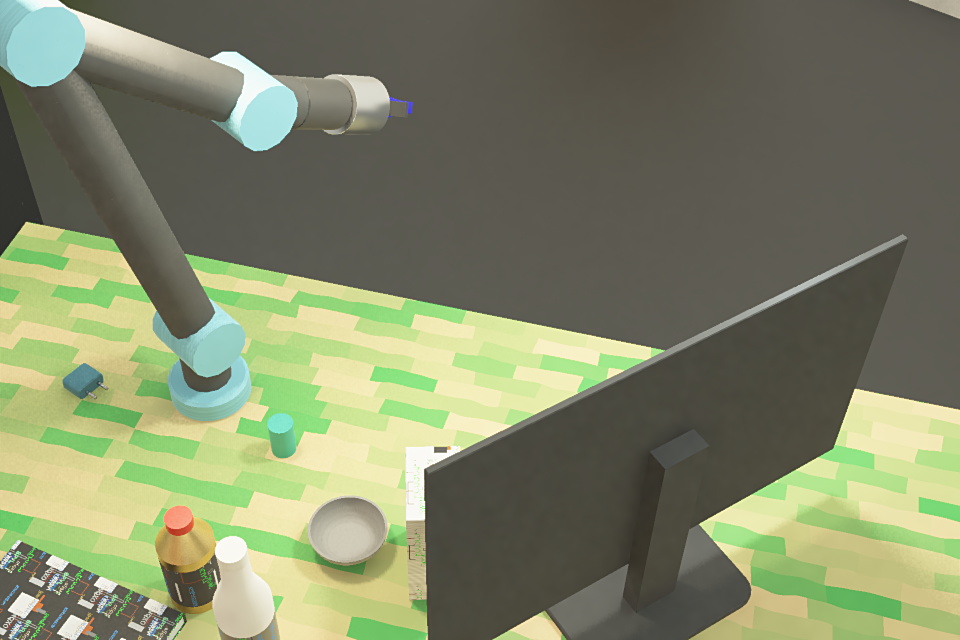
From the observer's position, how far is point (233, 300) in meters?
1.777

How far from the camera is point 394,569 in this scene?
1487mm

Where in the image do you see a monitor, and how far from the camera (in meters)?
(645, 472), 1.287 meters

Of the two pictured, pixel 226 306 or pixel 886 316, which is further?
pixel 886 316

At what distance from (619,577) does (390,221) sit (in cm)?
150.3

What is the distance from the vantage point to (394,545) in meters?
1.509

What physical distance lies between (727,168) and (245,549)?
2011mm

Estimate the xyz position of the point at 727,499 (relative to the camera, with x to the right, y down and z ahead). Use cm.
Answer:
(27.9, 20.3, 144.7)

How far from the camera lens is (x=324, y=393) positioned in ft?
5.466

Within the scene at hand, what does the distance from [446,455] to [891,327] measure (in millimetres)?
1533

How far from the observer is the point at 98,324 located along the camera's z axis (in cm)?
174.2

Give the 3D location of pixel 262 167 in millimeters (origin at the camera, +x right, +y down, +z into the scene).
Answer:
(-502, -352, 2957)

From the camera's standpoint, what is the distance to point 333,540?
1508 millimetres

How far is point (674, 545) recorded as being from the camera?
4.522ft

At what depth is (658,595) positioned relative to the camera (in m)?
1.446

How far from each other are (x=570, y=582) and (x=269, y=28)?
232.5 cm

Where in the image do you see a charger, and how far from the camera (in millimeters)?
(83, 381), 1647 millimeters

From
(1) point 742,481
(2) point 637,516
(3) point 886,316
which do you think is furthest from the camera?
(3) point 886,316

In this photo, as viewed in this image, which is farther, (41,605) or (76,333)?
(76,333)
